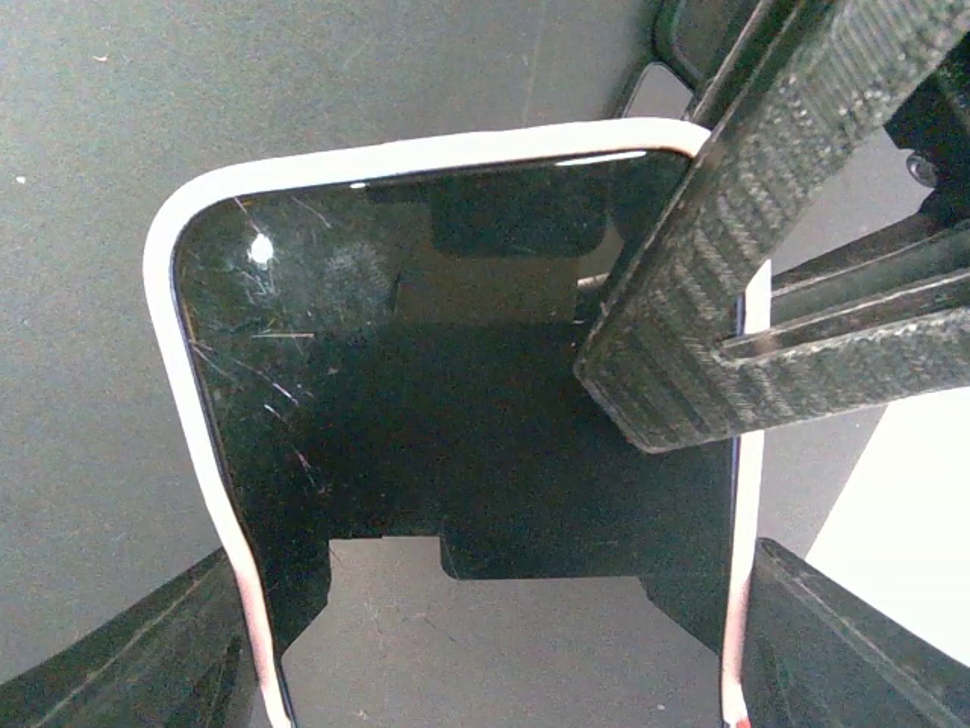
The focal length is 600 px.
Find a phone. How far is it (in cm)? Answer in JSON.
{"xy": [375, 311], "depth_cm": 7.9}
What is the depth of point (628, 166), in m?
0.068
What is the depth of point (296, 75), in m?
0.208
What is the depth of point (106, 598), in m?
0.237
